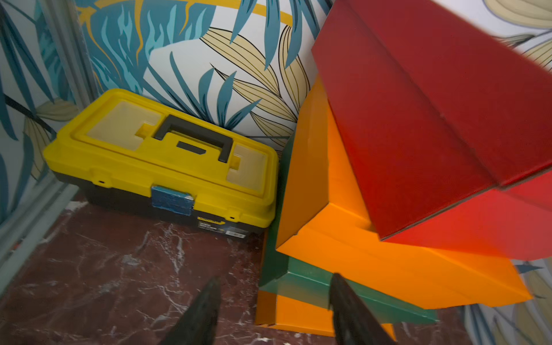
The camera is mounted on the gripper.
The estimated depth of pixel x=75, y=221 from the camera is 36 cm.
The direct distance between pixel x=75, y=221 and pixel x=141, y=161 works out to 21 cm.
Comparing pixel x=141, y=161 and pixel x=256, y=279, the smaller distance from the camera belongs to pixel x=141, y=161.
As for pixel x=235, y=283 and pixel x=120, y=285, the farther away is pixel x=235, y=283.
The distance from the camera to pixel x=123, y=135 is 31 cm.
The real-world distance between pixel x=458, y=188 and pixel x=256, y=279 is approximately 42 cm.
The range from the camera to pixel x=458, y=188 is 11 cm.
